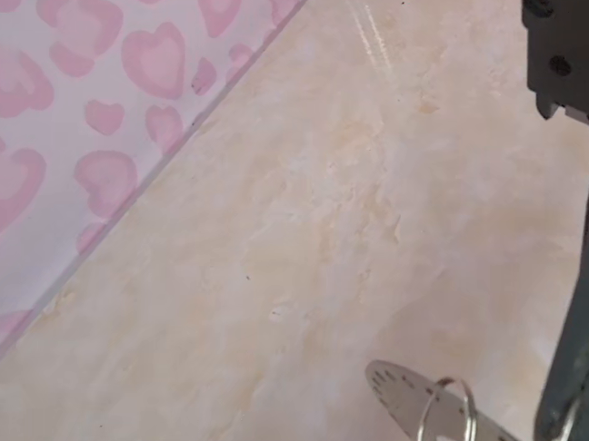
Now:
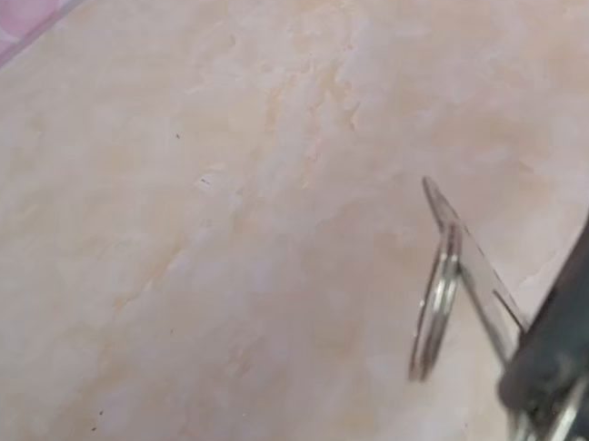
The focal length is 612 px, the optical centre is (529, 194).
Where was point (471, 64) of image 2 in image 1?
[493, 163]
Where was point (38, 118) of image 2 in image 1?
[131, 284]
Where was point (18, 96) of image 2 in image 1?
[113, 268]
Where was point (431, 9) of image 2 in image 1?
[451, 121]
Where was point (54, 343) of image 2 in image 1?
out of view
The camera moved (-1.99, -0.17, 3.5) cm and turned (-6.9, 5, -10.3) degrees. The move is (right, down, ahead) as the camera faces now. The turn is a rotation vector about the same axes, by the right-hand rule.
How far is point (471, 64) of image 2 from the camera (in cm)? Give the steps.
In image 1: (493, 163)
Lens distortion: small, but non-square pixels can throw off triangulation
Estimated depth ≈ 47.2 cm
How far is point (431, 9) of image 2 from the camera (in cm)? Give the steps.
In image 1: (451, 121)
Lens distortion: small, but non-square pixels can throw off triangulation
Estimated depth ≈ 50.8 cm
